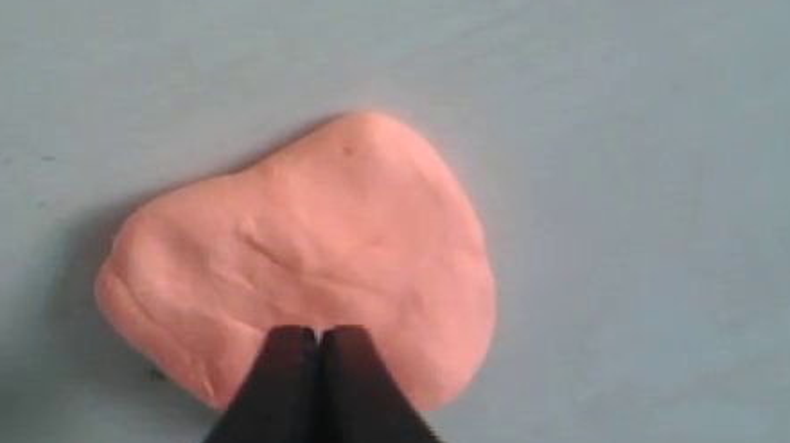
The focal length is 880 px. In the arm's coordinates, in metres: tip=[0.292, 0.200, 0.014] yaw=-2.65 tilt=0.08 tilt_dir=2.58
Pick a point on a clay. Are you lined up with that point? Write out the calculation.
Clay: at (352, 226)
Spot straight below the gripper: (313, 288)
Error right in the image ≈ 0.007 m
Error up in the image ≈ 0.010 m
Image right, in the arm's axes = (cos(yaw), sin(yaw)) = (cos(-2.65), sin(-2.65)) = (-0.882, -0.472)
Image up, in the arm's axes = (-sin(yaw), cos(yaw)) = (0.472, -0.882)
Move = error right × image right + error up × image up = 0.007 × (-0.882, -0.472) + 0.010 × (0.472, -0.882) = (-0.001, -0.012) m
Goal = tip + move = (0.292, 0.200) + (-0.001, -0.012) = (0.291, 0.188) m
Distance to move = √((-0.001)² + (-0.012)²) = 0.012 m
Lined up (within 0.02 m)? 0.012 < 0.02, so yes
